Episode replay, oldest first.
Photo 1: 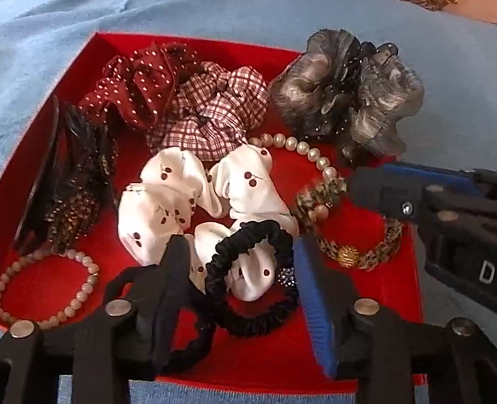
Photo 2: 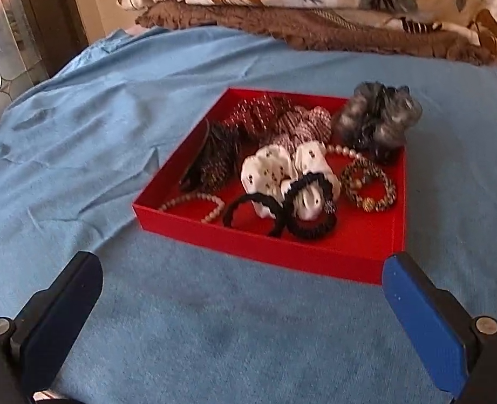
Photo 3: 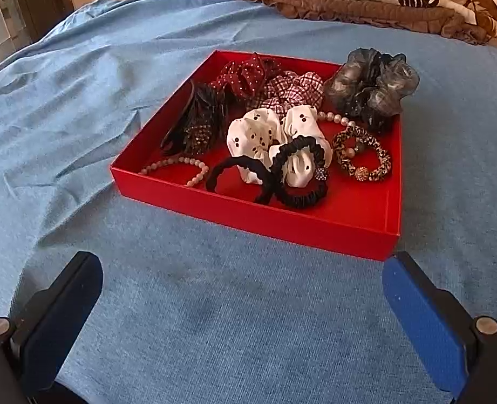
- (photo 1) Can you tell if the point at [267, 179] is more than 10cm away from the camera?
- Yes
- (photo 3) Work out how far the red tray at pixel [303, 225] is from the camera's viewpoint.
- 23.1cm.
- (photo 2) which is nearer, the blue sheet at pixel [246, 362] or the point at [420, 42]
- Should be the blue sheet at pixel [246, 362].
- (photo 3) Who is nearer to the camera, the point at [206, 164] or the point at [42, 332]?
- The point at [42, 332], I think.
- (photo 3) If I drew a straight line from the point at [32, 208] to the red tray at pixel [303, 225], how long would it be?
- 25.3cm or so.
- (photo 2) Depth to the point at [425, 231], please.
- Around 27.8cm.
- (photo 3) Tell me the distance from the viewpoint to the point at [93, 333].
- 20.7cm from the camera.
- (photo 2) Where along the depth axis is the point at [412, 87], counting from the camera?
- Roughly 46.0cm.
